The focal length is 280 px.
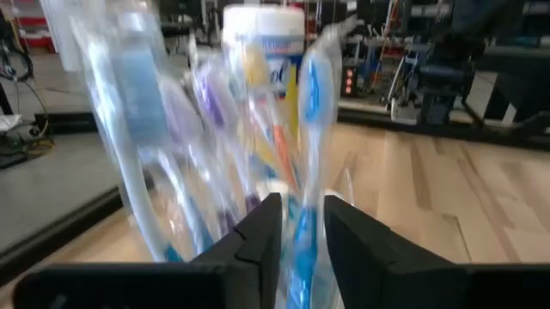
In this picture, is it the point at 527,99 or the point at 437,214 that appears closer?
the point at 437,214

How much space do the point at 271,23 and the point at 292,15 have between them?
3.5 cm

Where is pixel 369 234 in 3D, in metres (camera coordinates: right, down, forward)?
(0.024, 0.020, 0.072)

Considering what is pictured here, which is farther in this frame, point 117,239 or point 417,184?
point 417,184

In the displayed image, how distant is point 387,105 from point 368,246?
689mm

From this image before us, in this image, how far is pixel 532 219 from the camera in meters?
0.315

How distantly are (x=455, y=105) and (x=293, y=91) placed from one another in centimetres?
36.3

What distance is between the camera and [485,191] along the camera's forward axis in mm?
367

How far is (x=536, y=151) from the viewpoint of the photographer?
1.614 ft

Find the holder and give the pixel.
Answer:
[274,188]

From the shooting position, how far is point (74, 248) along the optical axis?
0.259 meters

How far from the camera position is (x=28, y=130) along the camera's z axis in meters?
2.515

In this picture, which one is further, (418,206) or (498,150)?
(498,150)

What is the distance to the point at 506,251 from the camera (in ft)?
0.881

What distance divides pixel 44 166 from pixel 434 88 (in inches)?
103.86

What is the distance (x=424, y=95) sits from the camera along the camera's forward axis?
54.4cm

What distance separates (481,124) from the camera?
54.0 cm

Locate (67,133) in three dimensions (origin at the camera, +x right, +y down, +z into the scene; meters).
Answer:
(-2.066, -0.232, 2.712)
